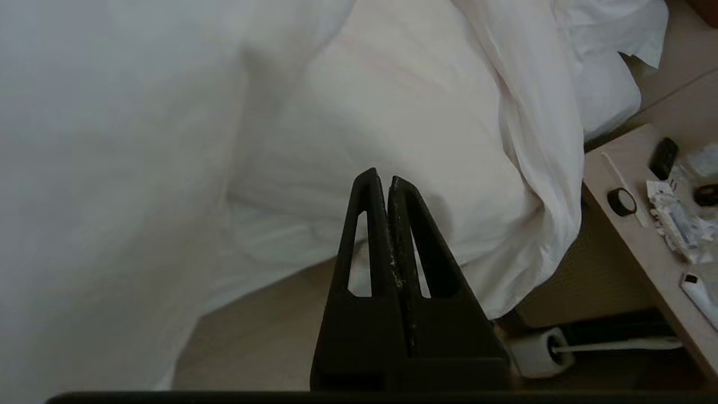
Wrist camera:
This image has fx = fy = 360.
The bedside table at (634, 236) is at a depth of 68.6 cm.
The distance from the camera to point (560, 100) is 40.2 cm.
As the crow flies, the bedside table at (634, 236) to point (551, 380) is 50.4 cm.
